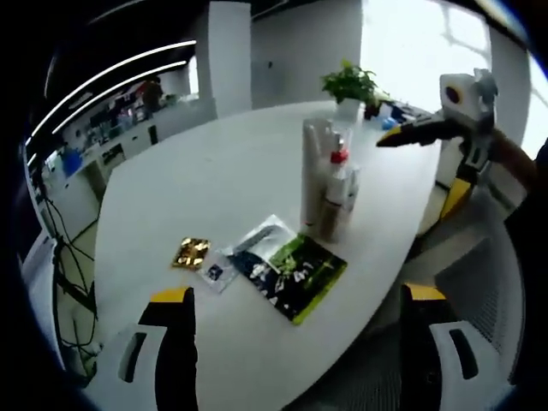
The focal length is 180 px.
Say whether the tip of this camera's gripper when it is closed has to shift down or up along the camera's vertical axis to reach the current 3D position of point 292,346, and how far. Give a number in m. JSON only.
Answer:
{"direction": "down", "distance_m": 0.109}

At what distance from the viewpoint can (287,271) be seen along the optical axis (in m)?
0.247

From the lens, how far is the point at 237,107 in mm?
2373

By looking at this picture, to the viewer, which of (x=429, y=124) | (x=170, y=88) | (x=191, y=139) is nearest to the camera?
(x=429, y=124)

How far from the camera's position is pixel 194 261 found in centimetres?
25.6

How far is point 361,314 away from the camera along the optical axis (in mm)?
195

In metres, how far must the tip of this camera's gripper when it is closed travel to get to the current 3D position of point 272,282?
0.122

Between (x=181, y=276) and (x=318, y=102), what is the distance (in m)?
1.620

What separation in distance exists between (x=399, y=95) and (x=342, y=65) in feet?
4.339

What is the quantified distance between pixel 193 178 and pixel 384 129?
0.913 meters

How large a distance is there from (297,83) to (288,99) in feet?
1.065

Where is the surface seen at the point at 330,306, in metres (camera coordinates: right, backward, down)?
(0.051, -0.209, 0.124)

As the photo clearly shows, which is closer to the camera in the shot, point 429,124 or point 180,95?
point 429,124

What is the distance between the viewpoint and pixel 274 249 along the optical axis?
0.276 metres

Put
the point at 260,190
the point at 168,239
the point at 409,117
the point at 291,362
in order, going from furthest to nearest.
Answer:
the point at 409,117
the point at 260,190
the point at 168,239
the point at 291,362

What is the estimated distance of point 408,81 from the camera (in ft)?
4.544

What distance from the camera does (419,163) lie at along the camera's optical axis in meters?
0.531

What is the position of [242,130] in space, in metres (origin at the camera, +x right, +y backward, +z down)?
(-0.221, -0.752, -0.365)

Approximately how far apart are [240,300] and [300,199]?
22.8 centimetres

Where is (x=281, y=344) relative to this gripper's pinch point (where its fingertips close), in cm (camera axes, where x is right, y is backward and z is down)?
(-0.9, -4.7, 10.8)

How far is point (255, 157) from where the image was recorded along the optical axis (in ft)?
1.710

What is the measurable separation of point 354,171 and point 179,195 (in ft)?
1.307

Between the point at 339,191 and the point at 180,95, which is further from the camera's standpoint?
the point at 180,95

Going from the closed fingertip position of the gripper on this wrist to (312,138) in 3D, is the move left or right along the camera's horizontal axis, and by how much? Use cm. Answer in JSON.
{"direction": "right", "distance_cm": 2.5}

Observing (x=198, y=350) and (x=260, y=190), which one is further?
(x=260, y=190)

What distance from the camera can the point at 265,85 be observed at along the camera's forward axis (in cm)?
250.1

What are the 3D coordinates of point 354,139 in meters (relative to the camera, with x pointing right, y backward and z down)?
(0.248, -0.646, -0.278)
